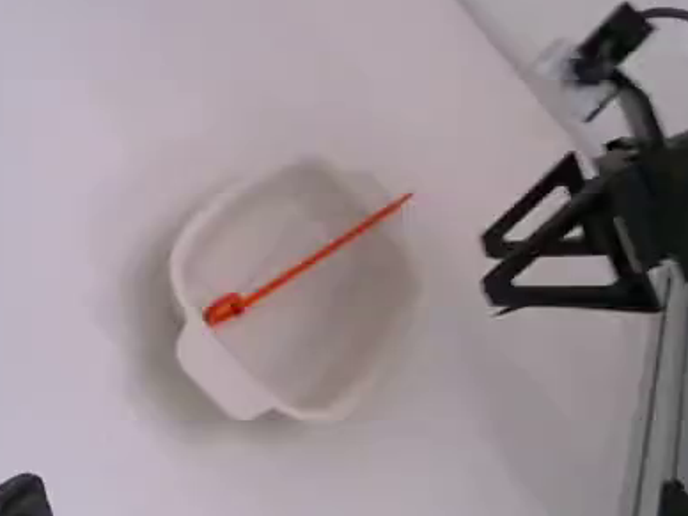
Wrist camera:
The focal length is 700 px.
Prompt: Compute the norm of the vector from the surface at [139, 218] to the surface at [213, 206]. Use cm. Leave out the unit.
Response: 4.9

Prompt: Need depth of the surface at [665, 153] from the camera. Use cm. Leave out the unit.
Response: 33.7

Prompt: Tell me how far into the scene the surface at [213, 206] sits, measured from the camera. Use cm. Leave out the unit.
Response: 42.4

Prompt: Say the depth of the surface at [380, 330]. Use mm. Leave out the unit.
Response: 482

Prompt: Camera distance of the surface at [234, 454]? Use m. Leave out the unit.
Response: 0.394

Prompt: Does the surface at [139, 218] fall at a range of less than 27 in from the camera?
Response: yes

